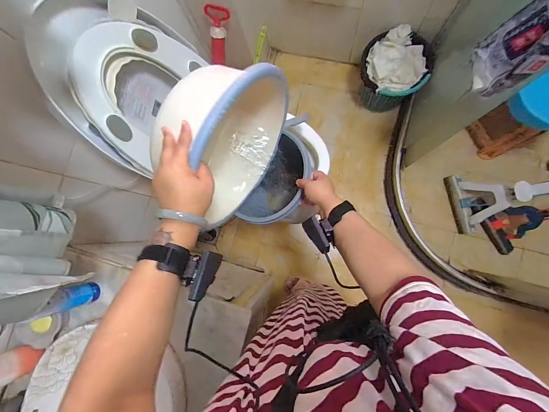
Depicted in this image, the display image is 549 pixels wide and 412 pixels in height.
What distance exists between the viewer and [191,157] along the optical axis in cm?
38.0

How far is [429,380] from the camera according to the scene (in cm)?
23.0

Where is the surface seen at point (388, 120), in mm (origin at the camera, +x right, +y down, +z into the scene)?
(545, -408, 1258)

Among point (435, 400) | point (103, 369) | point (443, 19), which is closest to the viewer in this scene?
point (435, 400)

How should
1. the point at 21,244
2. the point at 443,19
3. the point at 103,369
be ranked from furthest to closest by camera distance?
the point at 443,19
the point at 21,244
the point at 103,369

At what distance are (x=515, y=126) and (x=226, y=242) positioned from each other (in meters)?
1.43

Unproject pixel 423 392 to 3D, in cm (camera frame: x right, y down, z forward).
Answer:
(12.9, 16.1, 22.8)

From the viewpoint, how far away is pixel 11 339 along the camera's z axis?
0.69m

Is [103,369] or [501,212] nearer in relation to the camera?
[103,369]

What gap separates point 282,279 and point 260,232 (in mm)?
265

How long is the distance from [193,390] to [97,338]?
49.1cm

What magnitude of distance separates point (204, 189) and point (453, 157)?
1.43 m

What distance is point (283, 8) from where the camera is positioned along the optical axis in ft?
3.93

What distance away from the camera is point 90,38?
55.0 cm

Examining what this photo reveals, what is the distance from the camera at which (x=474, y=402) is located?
0.639 ft

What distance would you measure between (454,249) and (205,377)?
1293 millimetres

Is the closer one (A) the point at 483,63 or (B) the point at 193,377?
(A) the point at 483,63

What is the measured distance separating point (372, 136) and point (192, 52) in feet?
2.86

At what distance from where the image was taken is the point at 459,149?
132.9 centimetres

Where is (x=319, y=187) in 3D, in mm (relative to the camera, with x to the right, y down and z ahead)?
(96, -39, 563)

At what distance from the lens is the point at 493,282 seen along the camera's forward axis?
115.1cm

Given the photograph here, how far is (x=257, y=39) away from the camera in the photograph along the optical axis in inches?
48.59

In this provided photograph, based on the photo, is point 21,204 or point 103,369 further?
point 21,204
